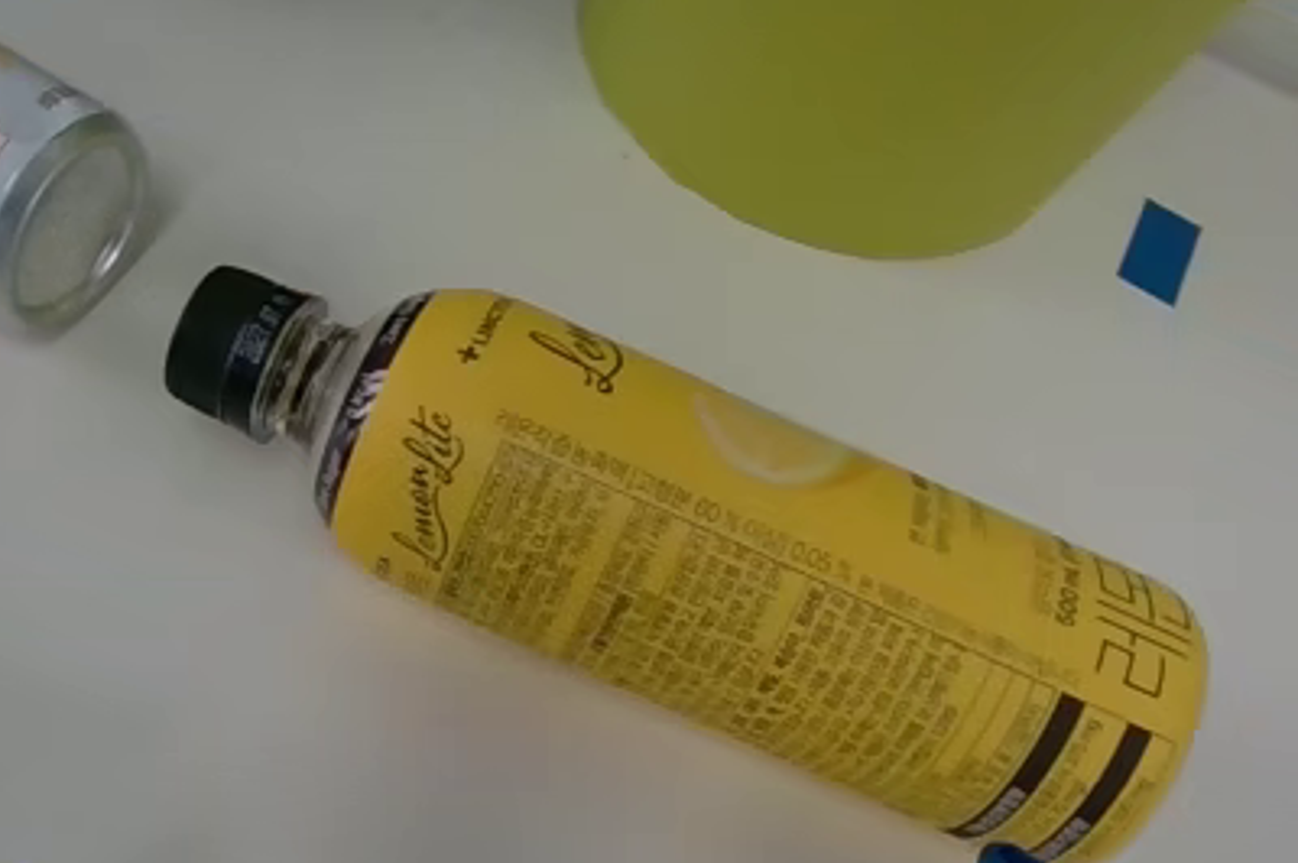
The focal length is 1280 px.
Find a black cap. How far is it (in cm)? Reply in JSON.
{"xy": [225, 345], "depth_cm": 24.7}
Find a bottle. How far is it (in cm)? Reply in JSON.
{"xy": [598, 504], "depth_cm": 22.7}
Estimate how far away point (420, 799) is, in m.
0.257
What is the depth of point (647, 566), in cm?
22.8
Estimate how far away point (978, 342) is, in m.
0.344
